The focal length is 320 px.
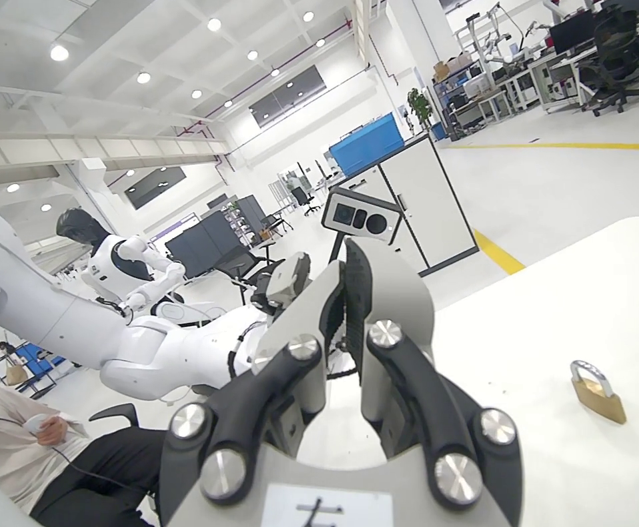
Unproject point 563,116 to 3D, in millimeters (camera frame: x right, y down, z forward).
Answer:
(3387, -2036, 4099)

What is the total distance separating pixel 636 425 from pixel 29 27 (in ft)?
17.060

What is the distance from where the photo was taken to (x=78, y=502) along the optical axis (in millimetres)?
885

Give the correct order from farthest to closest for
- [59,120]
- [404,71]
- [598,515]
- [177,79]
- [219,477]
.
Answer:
[404,71], [177,79], [59,120], [598,515], [219,477]

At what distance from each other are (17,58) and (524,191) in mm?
5650

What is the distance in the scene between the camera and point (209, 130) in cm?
676.1

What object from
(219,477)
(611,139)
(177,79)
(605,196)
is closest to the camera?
(219,477)

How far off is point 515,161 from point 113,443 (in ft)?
14.107

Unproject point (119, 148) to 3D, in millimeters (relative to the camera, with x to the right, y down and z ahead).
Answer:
(-3691, -2150, 5906)

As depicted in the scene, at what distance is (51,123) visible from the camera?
4.752 metres

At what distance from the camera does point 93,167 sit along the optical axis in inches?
209.42

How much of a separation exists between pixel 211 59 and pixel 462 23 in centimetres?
487.8

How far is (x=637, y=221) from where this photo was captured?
461mm

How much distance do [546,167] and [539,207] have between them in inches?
36.10

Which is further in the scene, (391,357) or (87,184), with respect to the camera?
(87,184)

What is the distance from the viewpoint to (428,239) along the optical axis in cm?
224.8

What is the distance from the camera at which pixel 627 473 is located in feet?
0.737

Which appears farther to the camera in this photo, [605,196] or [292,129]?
[292,129]

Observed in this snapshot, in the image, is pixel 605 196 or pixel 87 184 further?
pixel 87 184

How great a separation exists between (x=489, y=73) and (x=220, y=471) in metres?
6.782

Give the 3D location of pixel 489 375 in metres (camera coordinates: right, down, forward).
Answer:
(0.219, 0.142, 0.392)

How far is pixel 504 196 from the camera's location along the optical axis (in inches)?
113.03

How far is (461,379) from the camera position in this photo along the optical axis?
0.415 m
